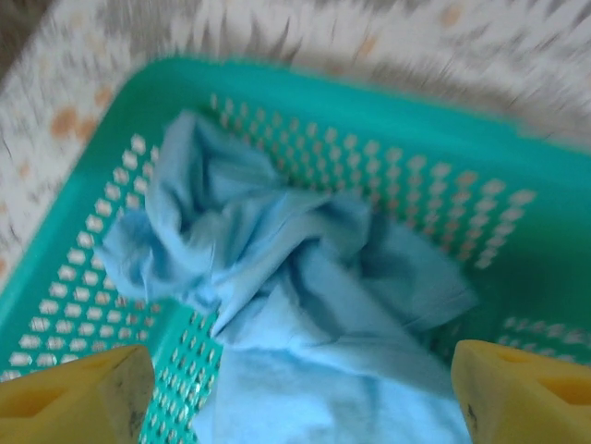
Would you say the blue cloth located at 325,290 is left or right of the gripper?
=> Right.
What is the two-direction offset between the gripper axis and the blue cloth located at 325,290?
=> 12 mm to the right, 27 mm down.
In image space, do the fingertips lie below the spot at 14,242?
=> Yes.
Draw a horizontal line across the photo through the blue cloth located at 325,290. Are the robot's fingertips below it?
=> Yes.
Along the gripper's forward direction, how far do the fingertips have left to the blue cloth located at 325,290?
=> 68 mm.
